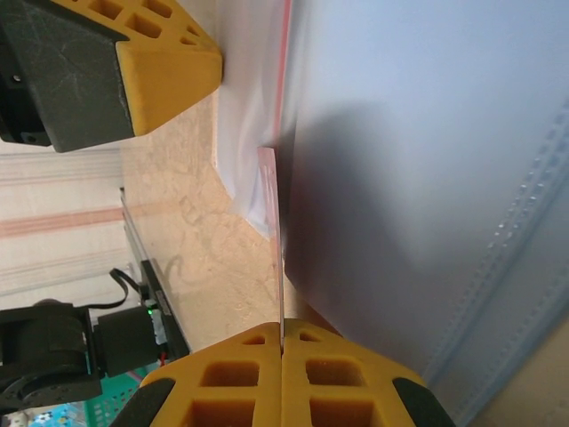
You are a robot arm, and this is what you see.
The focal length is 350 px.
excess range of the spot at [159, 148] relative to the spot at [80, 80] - 18.6 centimeters
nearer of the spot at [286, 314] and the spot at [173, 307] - the spot at [286, 314]
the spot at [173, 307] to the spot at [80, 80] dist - 28.4 centimeters
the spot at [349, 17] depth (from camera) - 8.1 centimeters
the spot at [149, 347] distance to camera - 35.2 centimeters
